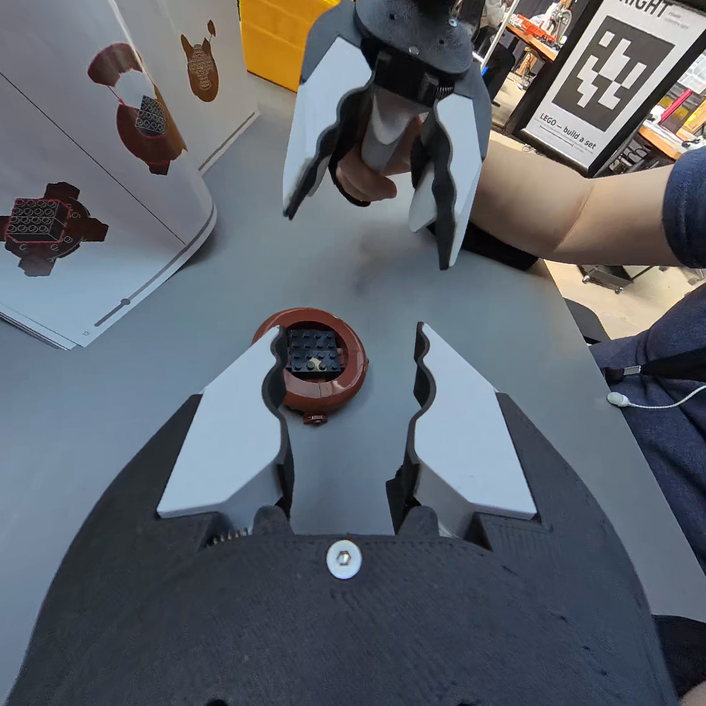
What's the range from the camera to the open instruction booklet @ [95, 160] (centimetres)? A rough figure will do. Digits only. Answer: 17
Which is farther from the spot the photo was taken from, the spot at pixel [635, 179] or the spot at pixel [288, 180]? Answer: spot at pixel [635, 179]
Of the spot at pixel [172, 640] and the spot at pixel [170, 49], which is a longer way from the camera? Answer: spot at pixel [170, 49]
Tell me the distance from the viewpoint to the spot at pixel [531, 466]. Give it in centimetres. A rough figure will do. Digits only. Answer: 7
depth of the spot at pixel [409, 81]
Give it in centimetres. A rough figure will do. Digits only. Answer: 17
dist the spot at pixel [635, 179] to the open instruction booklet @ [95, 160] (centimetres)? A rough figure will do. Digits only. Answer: 47
